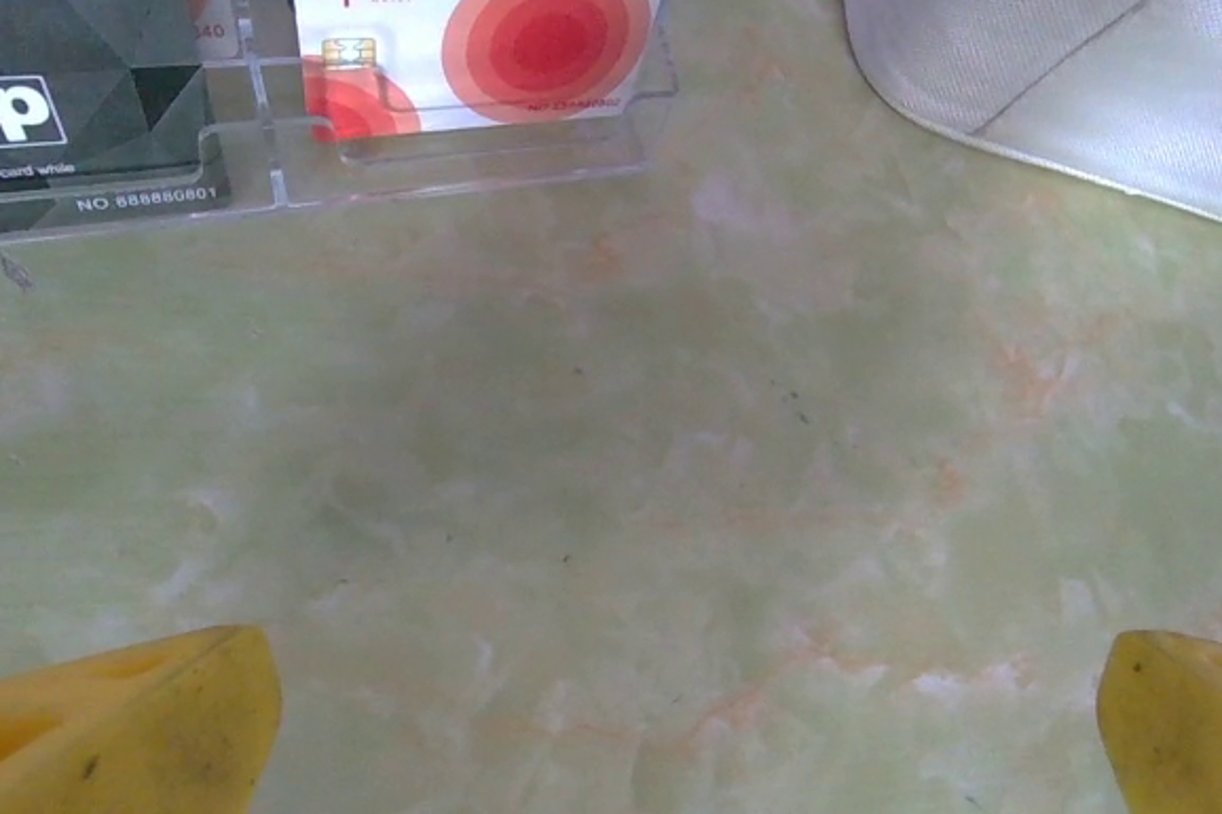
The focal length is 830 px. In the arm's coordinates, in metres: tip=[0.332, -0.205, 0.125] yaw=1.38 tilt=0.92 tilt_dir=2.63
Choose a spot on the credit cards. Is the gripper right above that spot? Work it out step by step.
Credit cards: pixel (483, 34)
Going straight down, the gripper lands at: (506, 640)
Offset right in the picture ≈ -0.023 m
Offset up in the picture ≈ 0.136 m
Picture right, in the arm's axes = (cos(yaw), sin(yaw)) = (cos(1.38), sin(1.38)) = (0.190, 0.982)
Picture up, in the arm's axes = (-sin(yaw), cos(yaw)) = (-0.982, 0.190)
Move = offset right · picture right + offset up · picture up = -0.023 · (0.190, 0.982) + 0.136 · (-0.982, 0.190) = (-0.138, 0.003) m
Target = tip + move = (0.332, -0.205) + (-0.138, 0.003) = (0.194, -0.202) m
Distance to move = √((-0.138)² + 0.003²) = 0.138 m
Lined up (within 0.02 m)? 0.138 ≥ 0.02, so no
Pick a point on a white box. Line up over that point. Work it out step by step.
White box: pixel (1100, 24)
Going straight down, the gripper lands at: (506, 640)
Offset right in the picture ≈ 0.140 m
Offset up in the picture ≈ 0.166 m
Picture right, in the arm's axes = (cos(yaw), sin(yaw)) = (cos(1.38), sin(1.38)) = (0.190, 0.982)
Picture up, in the arm's axes = (-sin(yaw), cos(yaw)) = (-0.982, 0.190)
Move = offset right · picture right + offset up · picture up = 0.140 · (0.190, 0.982) + 0.166 · (-0.982, 0.190) = (-0.136, 0.169) m
Target = tip + move = (0.332, -0.205) + (-0.136, 0.169) = (0.196, -0.036) m
Distance to move = √((-0.136)² + 0.169²) = 0.217 m
Already lined up (within 0.02 m)? 0.217 ≥ 0.02, so no
